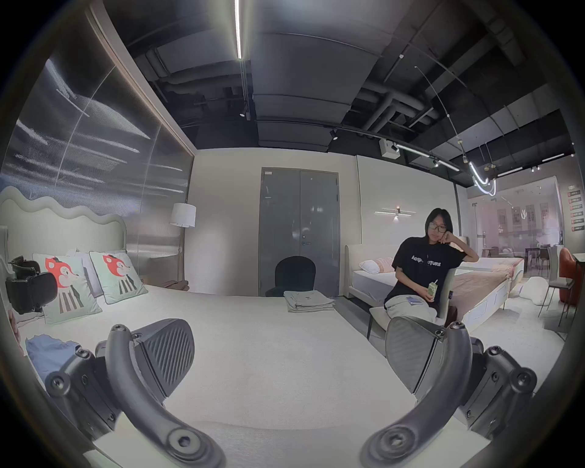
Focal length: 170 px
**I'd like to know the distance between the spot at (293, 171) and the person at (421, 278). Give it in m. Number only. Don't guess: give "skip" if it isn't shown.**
2.73

